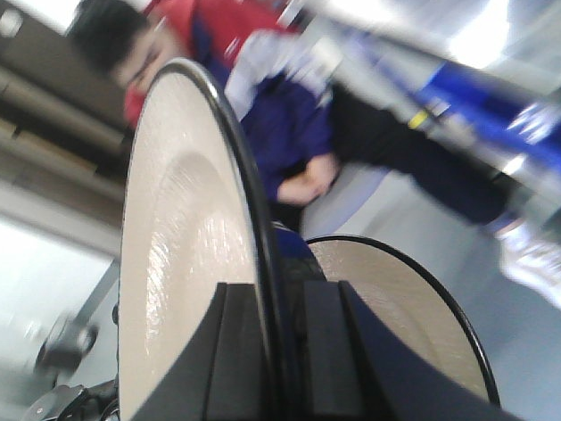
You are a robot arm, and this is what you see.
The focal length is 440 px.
[INFO] the spot at 383,110 rearward offset from the spot at 478,343: 0.930 m
[INFO] the spot at 343,117 depth: 1.191 m
[INFO] est. distance the spot at 383,110 to the spot at 193,207: 1.060 m
[INFO] Euclidean the spot at 410,356–the spot at 343,117: 1.152 m
[INFO] the spot at 410,356 distance from viewpoint: 0.083 m
[INFO] the spot at 260,310 / the spot at 549,265 distance: 1.283 m
[INFO] the spot at 193,207 distance to camera: 0.215 m
